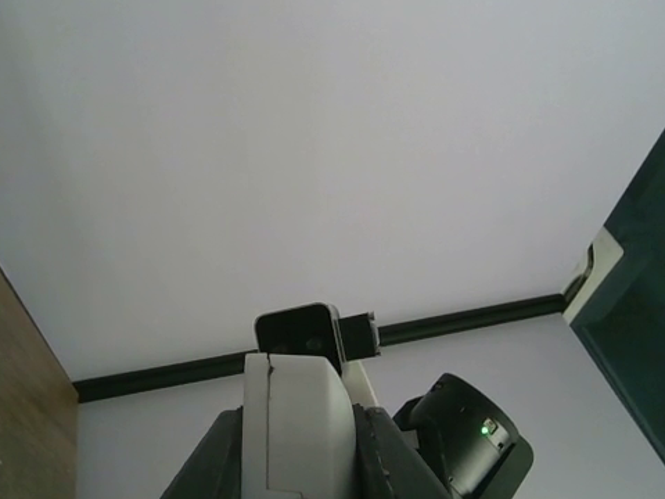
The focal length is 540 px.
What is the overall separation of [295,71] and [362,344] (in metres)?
0.382

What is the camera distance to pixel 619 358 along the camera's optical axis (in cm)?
246.2

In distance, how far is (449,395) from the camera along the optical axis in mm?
334

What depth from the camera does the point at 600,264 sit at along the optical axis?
2339 millimetres

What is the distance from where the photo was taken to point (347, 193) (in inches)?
29.26

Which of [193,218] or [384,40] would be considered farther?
[193,218]

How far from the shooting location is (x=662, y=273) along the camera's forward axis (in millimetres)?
2231

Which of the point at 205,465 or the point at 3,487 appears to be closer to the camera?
the point at 205,465

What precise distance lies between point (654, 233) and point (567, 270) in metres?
1.390

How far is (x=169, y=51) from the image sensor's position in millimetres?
519

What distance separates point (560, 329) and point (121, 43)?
3.103ft

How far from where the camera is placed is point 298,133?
642mm

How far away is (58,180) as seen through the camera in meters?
0.588

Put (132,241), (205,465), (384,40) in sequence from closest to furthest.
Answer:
(205,465) < (384,40) < (132,241)

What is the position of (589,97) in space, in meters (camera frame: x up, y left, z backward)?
(0.204, -0.344, -0.743)

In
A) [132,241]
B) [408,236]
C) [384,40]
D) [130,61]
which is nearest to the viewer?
[130,61]

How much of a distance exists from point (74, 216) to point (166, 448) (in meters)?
0.440

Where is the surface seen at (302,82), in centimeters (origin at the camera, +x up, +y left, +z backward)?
(18.3, 3.3, -59.0)

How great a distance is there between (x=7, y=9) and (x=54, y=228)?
269 millimetres

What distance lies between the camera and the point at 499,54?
64.5 cm

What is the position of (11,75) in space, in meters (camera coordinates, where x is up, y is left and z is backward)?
(0.164, 0.302, -0.487)

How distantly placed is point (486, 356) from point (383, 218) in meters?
0.402
